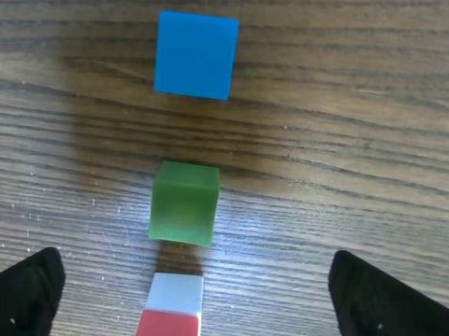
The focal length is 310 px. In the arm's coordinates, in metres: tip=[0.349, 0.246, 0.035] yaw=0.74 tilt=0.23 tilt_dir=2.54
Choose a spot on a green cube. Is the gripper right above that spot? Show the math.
Green cube: at (184, 203)
Spot straight below the gripper: (199, 230)
Gap right in the picture ≈ -0.006 m
Gap up in the picture ≈ 0.011 m
Picture right, in the arm's axes = (cos(yaw), sin(yaw)) = (cos(0.74), sin(0.74)) = (0.738, 0.674)
Picture up, in the arm's axes = (-sin(yaw), cos(yaw)) = (-0.674, 0.738)
Move = gap right × picture right + gap up × picture up = -0.006 × (0.738, 0.674) + 0.011 × (-0.674, 0.738) = (-0.012, 0.004) m
Goal = tip + move = (0.349, 0.246) + (-0.012, 0.004) = (0.337, 0.250) m
Distance to move = √((-0.012)² + 0.004²) = 0.013 m
Lined up (within 0.02 m)? 0.013 < 0.02, so yes
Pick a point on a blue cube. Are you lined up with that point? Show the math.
Blue cube: at (196, 54)
Spot straight below the gripper: (199, 230)
Gap right in the picture ≈ -0.002 m
Gap up in the picture ≈ 0.066 m
Picture right, in the arm's axes = (cos(yaw), sin(yaw)) = (cos(0.74), sin(0.74)) = (0.738, 0.674)
Picture up, in the arm's axes = (-sin(yaw), cos(yaw)) = (-0.674, 0.738)
Move = gap right × picture right + gap up × picture up = -0.002 × (0.738, 0.674) + 0.066 × (-0.674, 0.738) = (-0.046, 0.047) m
Goal = tip + move = (0.349, 0.246) + (-0.046, 0.047) = (0.303, 0.293) m
Distance to move = √((-0.046)² + 0.047²) = 0.066 m
Lined up (within 0.02 m)? 0.066 ≥ 0.02, so no
